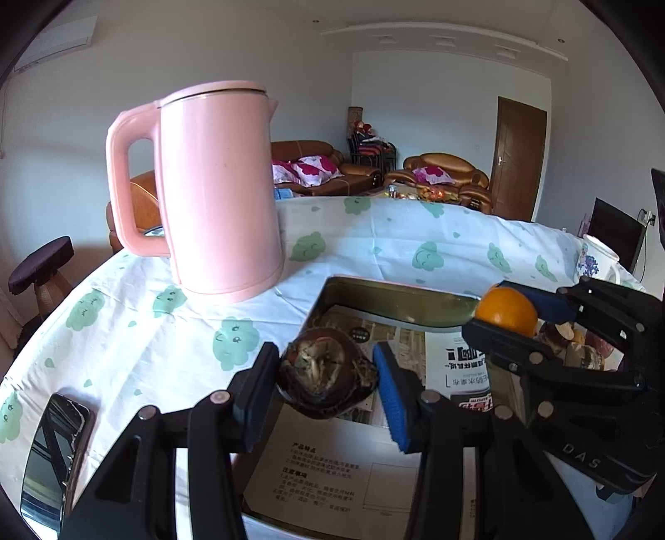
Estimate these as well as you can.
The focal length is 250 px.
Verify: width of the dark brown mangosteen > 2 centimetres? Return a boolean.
true
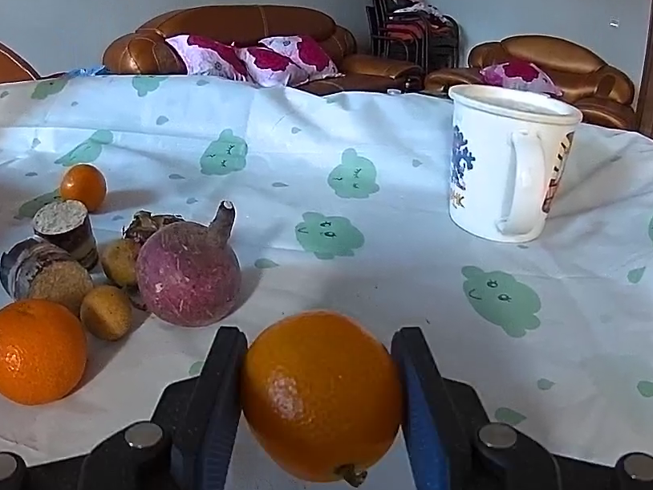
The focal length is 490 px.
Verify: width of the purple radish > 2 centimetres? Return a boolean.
true
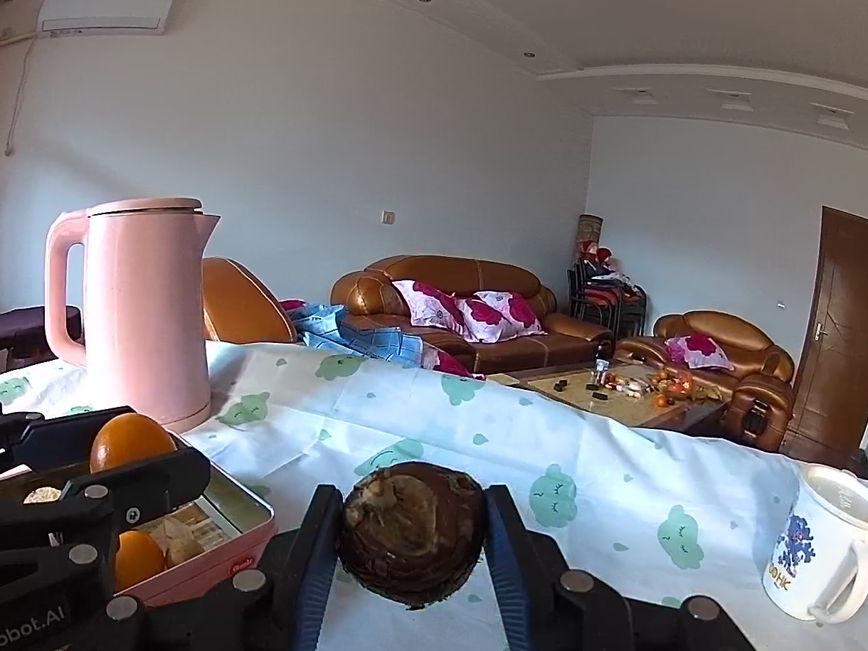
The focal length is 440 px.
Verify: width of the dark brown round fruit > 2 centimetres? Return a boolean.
true
